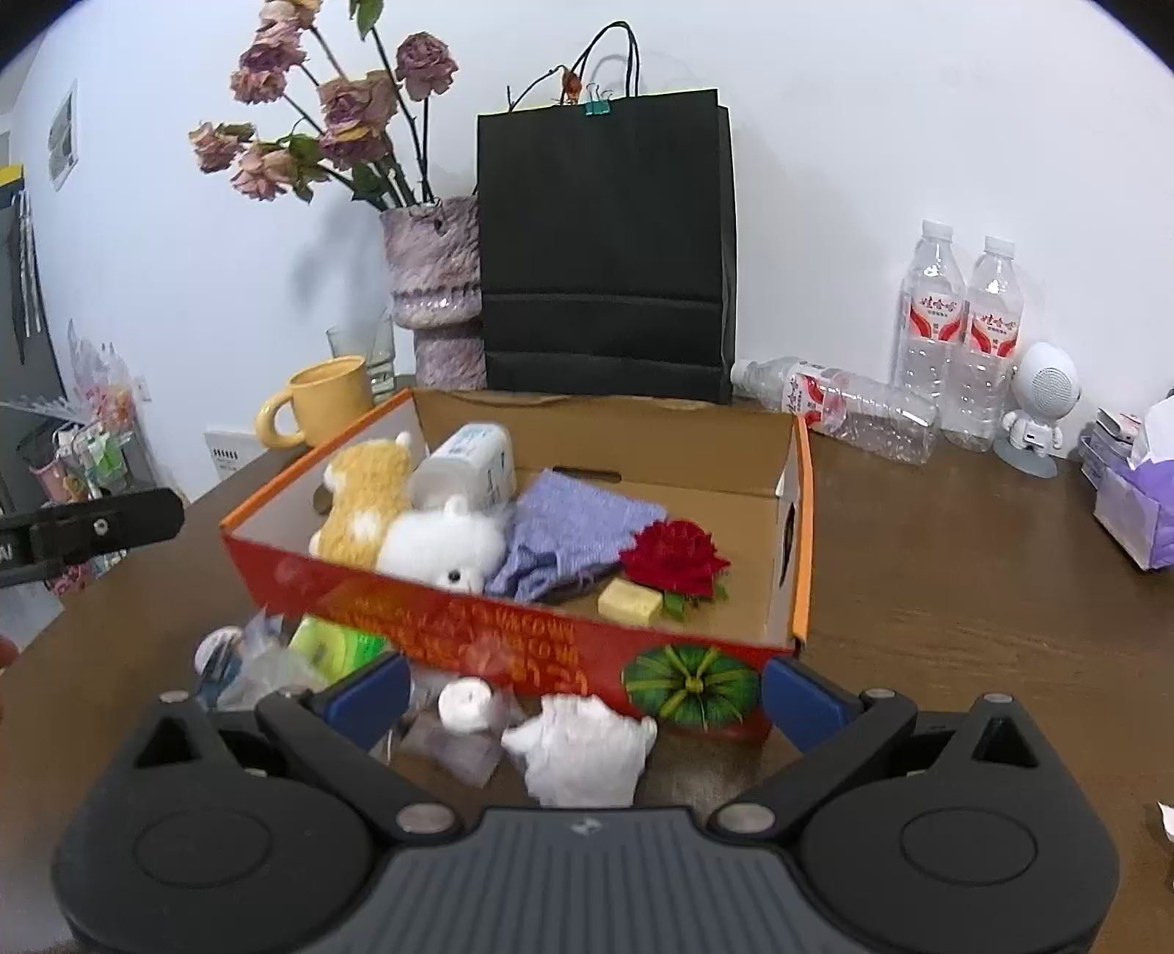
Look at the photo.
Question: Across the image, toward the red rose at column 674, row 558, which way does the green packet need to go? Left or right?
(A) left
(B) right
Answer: (B) right

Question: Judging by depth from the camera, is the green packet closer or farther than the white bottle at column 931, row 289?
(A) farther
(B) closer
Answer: (B) closer

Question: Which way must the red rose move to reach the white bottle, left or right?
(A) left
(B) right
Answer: (B) right

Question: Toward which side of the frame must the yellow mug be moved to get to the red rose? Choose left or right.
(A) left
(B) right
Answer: (B) right

